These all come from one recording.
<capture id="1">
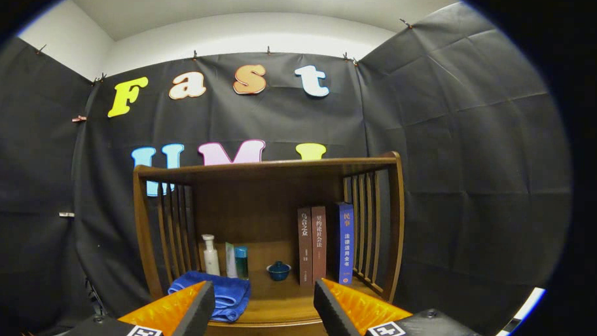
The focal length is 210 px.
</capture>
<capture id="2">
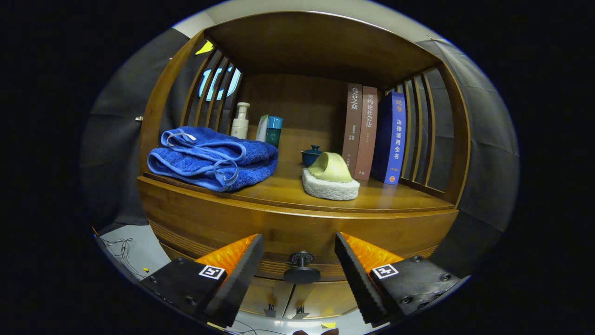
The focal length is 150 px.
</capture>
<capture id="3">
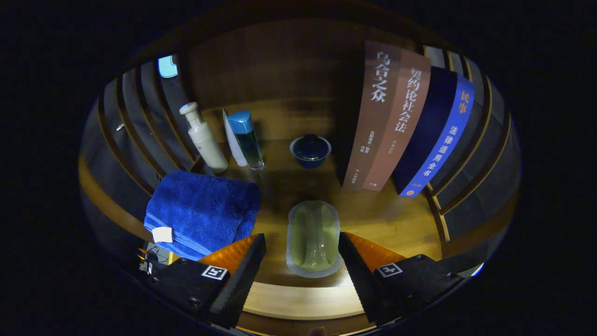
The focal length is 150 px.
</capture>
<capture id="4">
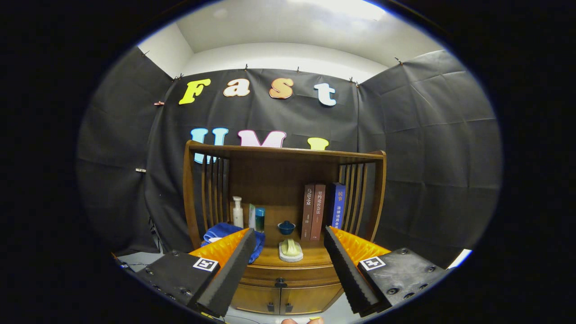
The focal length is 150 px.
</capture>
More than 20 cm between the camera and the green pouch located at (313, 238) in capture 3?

No

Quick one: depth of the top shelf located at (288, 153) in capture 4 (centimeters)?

I'd estimate 35.7 cm.

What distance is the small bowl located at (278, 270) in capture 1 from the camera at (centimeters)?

Looks like 56.8 cm.

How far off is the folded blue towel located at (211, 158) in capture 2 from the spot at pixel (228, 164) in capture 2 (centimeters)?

roughly 2.4 cm

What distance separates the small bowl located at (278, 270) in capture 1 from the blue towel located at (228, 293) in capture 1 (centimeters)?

That's roughly 21.0 cm.

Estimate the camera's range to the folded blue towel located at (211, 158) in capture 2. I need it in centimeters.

15.5 cm.

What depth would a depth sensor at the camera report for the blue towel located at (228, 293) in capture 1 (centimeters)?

About 38.4 cm from the camera.

